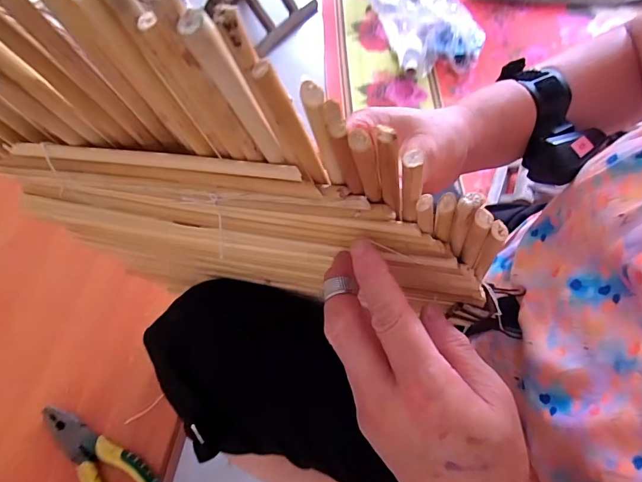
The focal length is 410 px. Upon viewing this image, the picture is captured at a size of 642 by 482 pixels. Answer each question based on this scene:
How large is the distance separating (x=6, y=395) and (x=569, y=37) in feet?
4.754

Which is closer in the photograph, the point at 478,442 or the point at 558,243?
the point at 478,442

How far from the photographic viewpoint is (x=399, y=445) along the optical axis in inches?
7.18

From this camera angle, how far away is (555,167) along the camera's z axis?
0.300m

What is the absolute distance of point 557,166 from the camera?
11.80 inches

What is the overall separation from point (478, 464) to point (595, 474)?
9.7 centimetres

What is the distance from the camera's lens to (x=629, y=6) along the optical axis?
116.2 centimetres

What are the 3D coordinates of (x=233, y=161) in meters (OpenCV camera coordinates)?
(-0.039, -0.036, 0.196)

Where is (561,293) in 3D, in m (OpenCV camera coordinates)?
(0.176, 0.038, 0.282)

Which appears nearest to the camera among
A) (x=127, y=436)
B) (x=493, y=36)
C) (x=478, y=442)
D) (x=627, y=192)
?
(x=478, y=442)

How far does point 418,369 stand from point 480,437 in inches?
1.56

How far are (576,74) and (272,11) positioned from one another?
103.8 centimetres

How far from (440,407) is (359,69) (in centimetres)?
101.9

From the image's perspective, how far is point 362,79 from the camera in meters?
1.048

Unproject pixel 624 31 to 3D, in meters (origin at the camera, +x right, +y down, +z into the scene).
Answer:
(0.259, -0.177, 0.339)

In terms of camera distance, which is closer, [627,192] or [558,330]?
[627,192]

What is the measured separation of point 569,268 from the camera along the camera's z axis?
28.7 centimetres

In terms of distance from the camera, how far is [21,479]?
17.37 inches

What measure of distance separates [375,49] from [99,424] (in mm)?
1031

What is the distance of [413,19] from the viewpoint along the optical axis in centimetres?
98.3

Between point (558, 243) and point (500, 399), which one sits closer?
point (500, 399)

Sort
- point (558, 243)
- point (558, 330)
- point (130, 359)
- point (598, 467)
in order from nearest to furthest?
point (598, 467) < point (558, 330) < point (558, 243) < point (130, 359)

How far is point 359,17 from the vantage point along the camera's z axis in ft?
4.055
